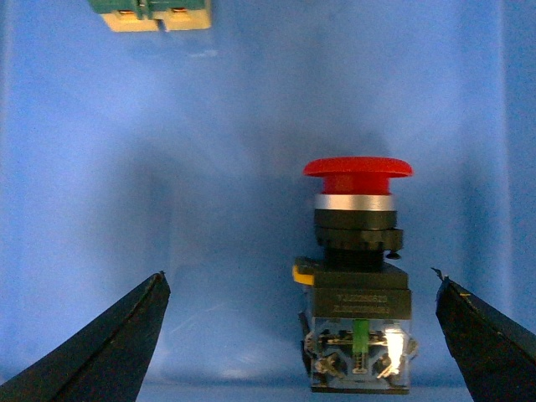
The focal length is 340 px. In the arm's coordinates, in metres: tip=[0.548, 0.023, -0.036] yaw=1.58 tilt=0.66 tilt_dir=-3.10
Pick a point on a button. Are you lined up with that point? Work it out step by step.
Button: pixel (358, 277)
Where the gripper would land, going straight down: (294, 274)
Offset right in the picture ~ 0.019 m
Offset up in the picture ~ 0.000 m
Picture right, in the arm's axes = (cos(yaw), sin(yaw)) = (cos(1.58), sin(1.58)) = (-0.009, 1.000)
Picture up, in the arm's axes = (-sin(yaw), cos(yaw)) = (-1.000, -0.009)
Move = offset right * picture right + offset up * picture up = 0.019 * (-0.009, 1.000) + 0.000 * (-1.000, -0.009) = (0.000, 0.019) m
Target = tip + move = (0.548, 0.023) + (0.000, 0.019) = (0.548, 0.042) m
Distance to move = sqrt(0.000**2 + 0.019**2) = 0.019 m
Lined up (within 0.02 m)? 0.019 < 0.02, so yes
